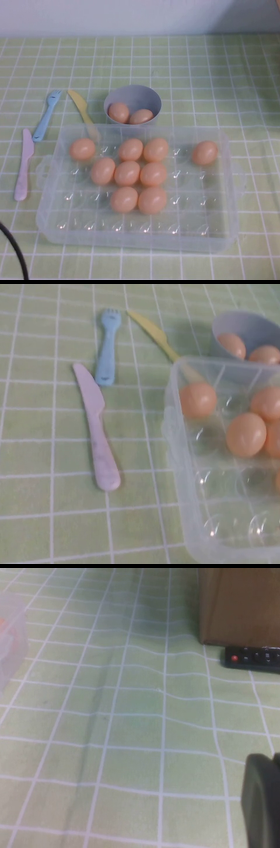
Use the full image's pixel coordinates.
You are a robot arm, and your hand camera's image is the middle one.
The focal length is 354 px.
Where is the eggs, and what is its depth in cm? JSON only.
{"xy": [246, 434], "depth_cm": 36.4}
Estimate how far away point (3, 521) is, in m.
0.298
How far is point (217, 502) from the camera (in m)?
0.355
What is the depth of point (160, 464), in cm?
36.8
